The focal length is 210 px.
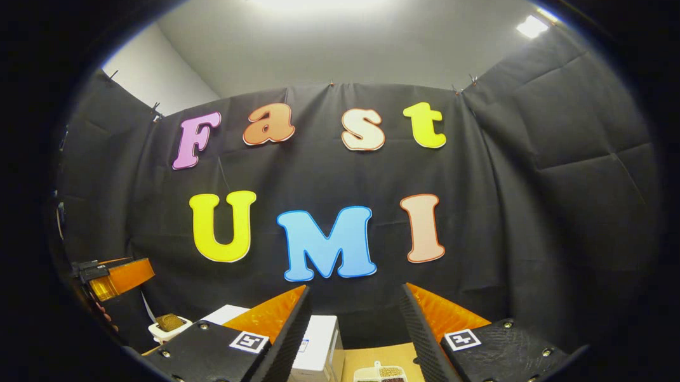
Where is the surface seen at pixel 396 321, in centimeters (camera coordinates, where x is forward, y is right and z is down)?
(60.3, 20.8, 56.5)

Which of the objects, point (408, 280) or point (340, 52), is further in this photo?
point (340, 52)

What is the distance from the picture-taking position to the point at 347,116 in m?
0.81

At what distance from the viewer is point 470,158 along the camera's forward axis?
2.360 ft

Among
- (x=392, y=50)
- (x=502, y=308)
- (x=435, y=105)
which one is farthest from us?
(x=392, y=50)

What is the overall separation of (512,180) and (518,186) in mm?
40

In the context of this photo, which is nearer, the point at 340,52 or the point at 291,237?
the point at 291,237

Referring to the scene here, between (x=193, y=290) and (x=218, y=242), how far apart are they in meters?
0.30

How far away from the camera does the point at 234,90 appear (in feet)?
6.17

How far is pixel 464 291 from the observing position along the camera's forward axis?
610mm

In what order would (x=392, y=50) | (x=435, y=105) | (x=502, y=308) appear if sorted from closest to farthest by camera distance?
(x=502, y=308)
(x=435, y=105)
(x=392, y=50)

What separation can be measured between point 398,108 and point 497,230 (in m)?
0.73

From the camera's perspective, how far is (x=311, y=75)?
183.0 cm

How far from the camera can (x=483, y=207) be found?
25.54 inches

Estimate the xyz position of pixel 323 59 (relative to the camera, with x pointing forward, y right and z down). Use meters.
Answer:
(1.616, -0.192, -1.491)

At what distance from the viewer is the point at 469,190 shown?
2.292ft

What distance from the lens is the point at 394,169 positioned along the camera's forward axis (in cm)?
75.2

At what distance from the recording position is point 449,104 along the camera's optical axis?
83.9 cm

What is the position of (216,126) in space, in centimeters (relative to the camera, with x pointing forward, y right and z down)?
(77.2, -57.8, -34.6)

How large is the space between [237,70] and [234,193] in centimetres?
187.7

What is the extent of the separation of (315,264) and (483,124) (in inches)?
37.34

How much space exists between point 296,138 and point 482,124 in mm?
808
